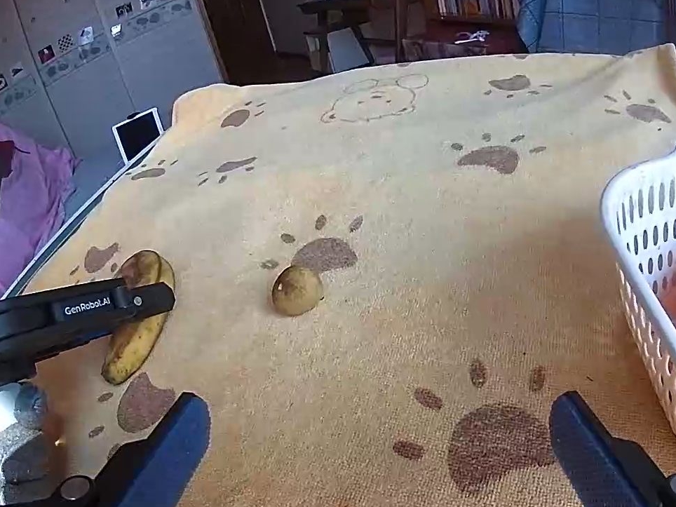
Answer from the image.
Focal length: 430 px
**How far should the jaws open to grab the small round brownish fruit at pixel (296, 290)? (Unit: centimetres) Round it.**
about 3 centimetres

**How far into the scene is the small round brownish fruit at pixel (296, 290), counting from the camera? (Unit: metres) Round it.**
about 0.23 metres

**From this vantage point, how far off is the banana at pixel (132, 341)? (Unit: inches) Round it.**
about 9 inches

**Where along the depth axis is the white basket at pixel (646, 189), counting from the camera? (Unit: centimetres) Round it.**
about 16 centimetres

